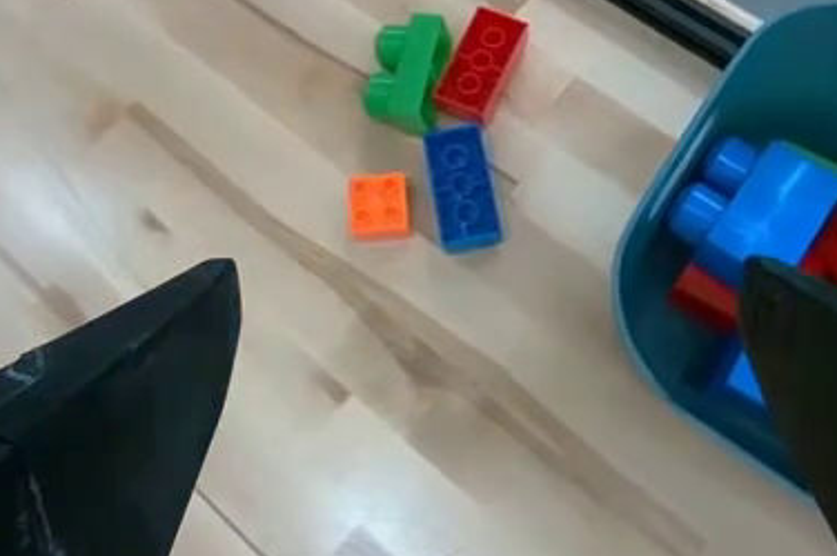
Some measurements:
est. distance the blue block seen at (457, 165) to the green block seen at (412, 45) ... 0.07 m.
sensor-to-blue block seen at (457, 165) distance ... 0.39 m.
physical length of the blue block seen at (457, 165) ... 0.07 m.
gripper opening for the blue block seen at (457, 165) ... 0.03 m.
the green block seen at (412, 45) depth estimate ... 0.41 m.
